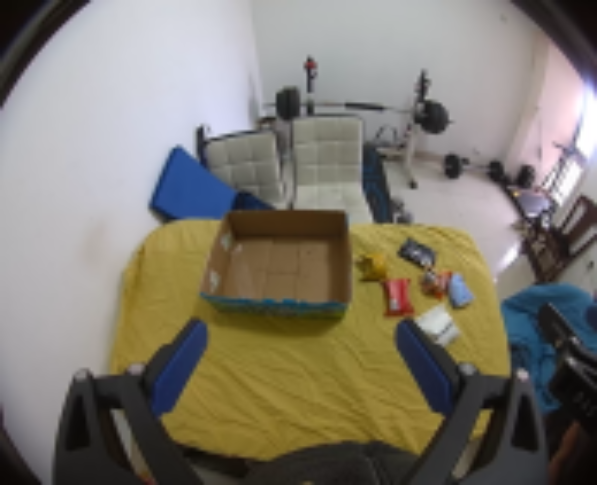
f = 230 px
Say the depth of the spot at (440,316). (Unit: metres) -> 0.47
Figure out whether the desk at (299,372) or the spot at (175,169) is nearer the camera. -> desk at (299,372)
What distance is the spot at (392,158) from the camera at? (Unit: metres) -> 2.25
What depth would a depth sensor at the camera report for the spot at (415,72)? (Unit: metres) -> 1.44
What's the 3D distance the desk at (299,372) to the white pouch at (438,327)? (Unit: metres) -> 0.34
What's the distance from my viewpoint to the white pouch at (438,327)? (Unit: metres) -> 0.45
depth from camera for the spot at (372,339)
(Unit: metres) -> 0.50
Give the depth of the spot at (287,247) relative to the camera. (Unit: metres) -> 0.66
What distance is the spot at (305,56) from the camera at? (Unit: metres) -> 1.52
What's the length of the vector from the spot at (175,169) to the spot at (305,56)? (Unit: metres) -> 1.74
